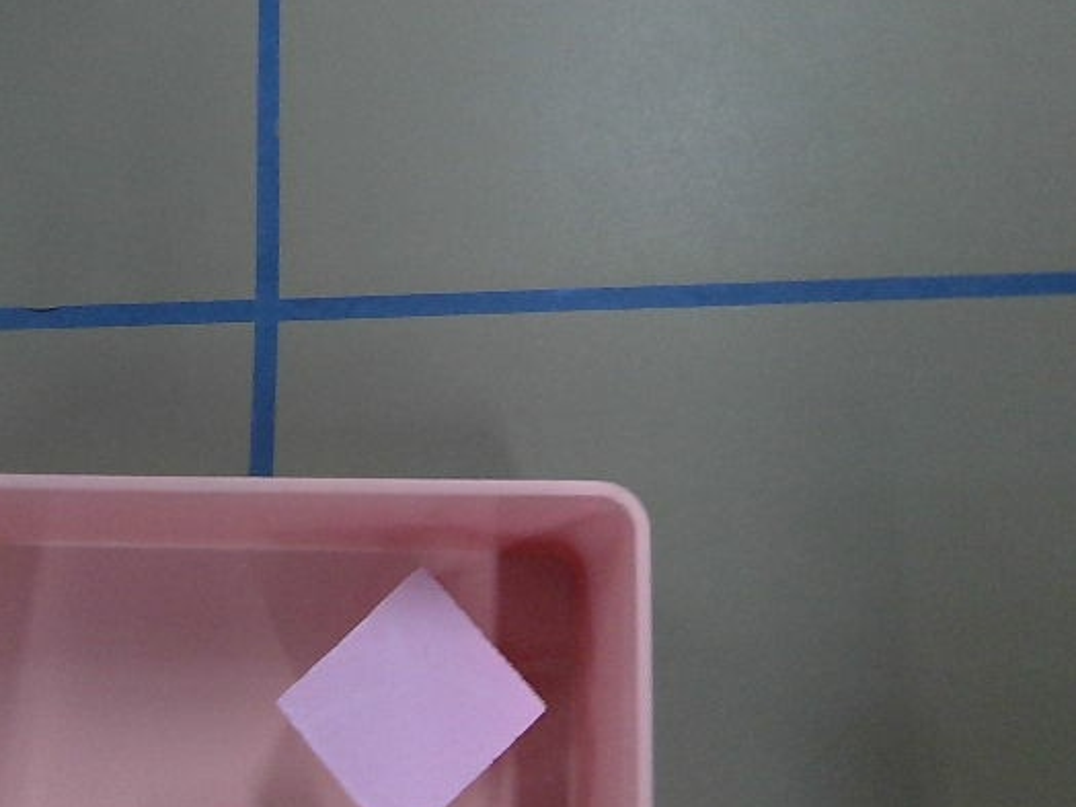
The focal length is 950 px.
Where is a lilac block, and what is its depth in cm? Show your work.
Position in the image: (407, 707)
Edges: (336, 779), (486, 638)
Apparent size = sqrt((486 - 336)^2 + (779 - 638)^2) = 206 px
Real size: about 6.4 cm
Distance from the camera = focal length * real size / apparent size = 950 * 6.4 / 206 = 29.5 cm
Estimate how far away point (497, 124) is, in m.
0.425
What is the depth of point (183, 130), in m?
0.428
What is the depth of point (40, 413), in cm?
39.7
